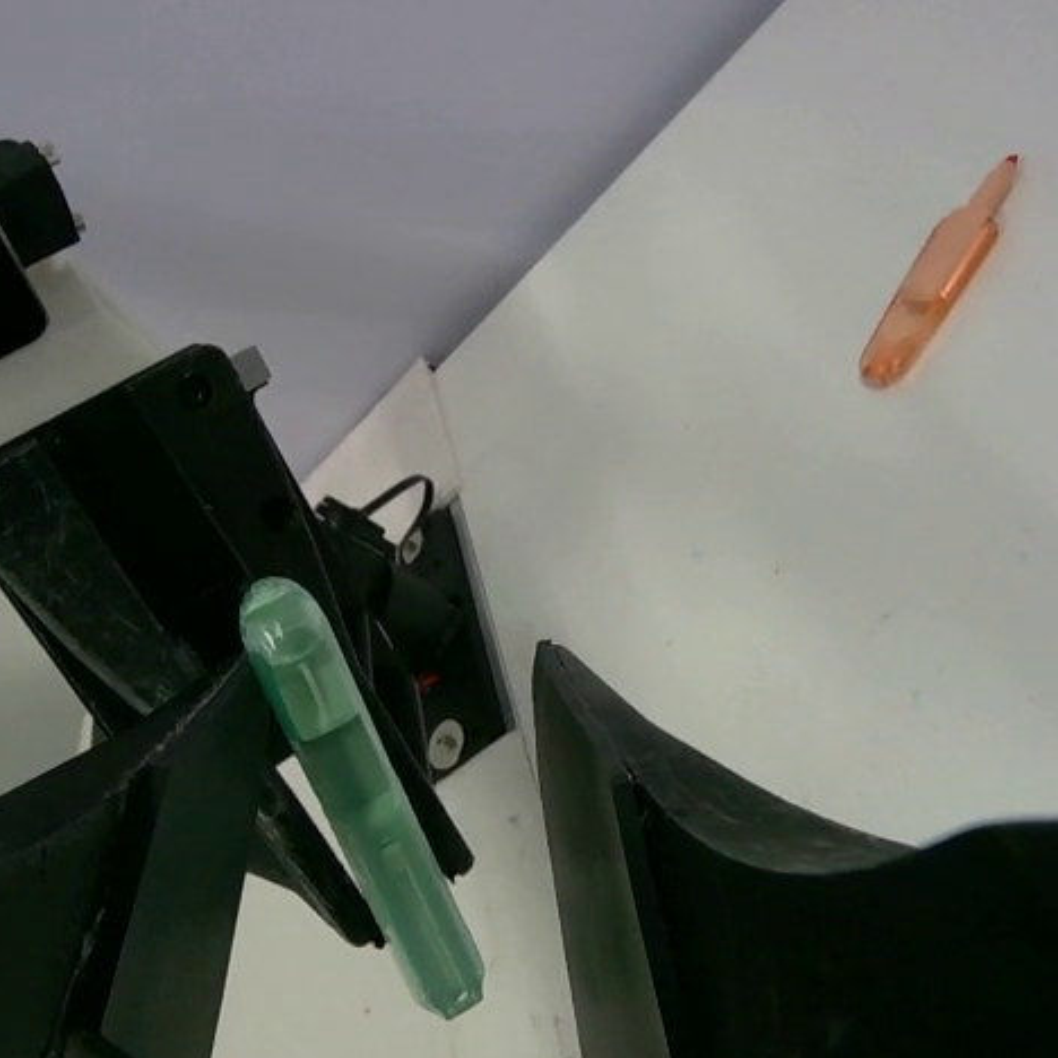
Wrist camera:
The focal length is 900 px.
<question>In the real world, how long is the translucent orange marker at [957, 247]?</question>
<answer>11.8 centimetres</answer>
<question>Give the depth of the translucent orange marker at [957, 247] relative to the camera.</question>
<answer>39.2 centimetres</answer>
